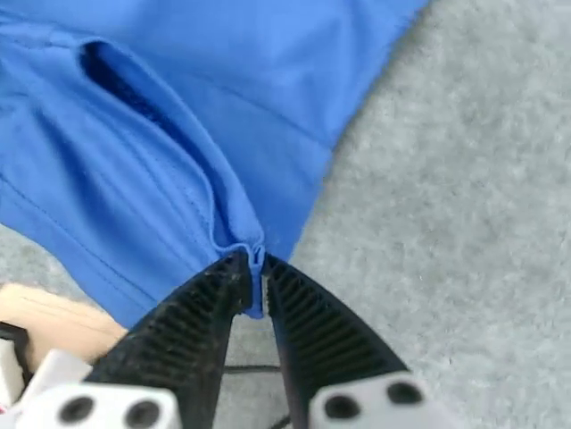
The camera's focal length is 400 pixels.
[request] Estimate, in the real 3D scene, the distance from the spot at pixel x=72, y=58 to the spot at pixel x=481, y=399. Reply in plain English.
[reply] It comes to 0.296 metres.
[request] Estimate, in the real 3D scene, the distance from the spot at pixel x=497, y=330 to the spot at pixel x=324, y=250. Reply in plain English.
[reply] It comes to 0.125 metres.
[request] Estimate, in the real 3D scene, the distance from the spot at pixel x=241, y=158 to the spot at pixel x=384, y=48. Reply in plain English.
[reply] It comes to 0.084 metres.
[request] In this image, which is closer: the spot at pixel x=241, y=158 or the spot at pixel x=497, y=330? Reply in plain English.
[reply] The spot at pixel x=241, y=158 is closest.
